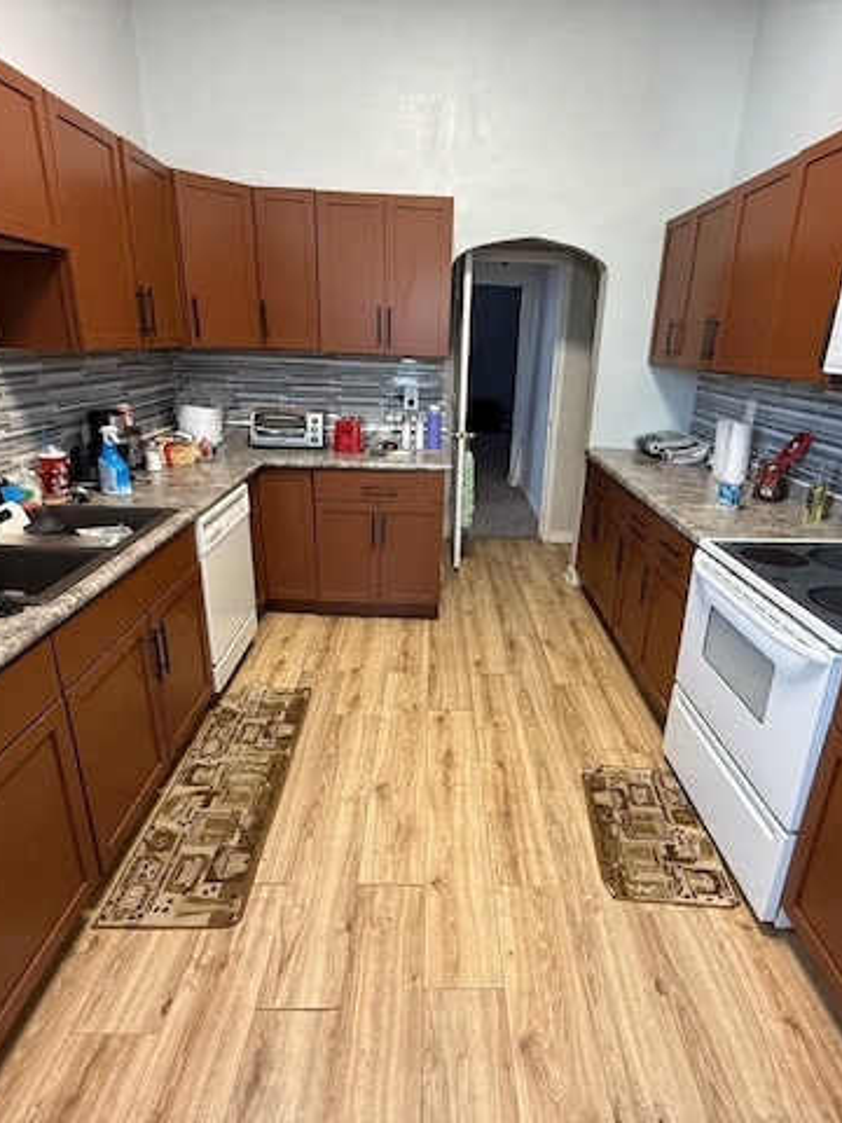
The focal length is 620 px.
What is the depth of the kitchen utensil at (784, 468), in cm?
253.7
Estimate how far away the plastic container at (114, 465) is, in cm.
234.6
